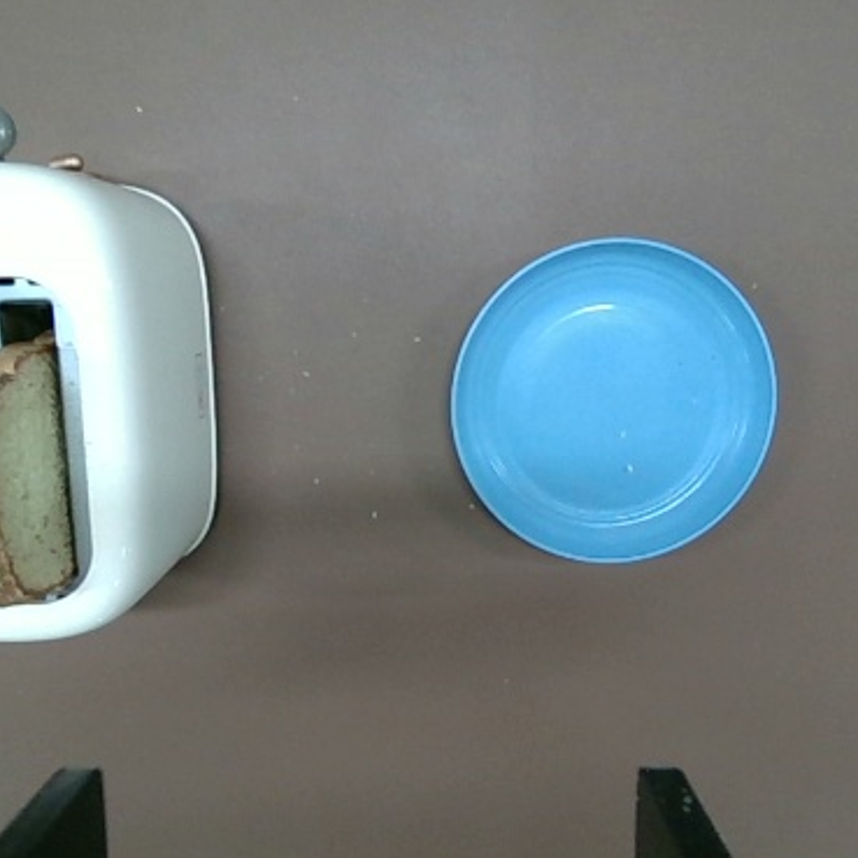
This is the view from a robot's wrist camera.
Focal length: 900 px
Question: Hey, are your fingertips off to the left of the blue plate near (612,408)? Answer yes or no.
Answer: yes

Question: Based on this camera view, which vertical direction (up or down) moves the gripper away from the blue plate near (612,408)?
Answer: down

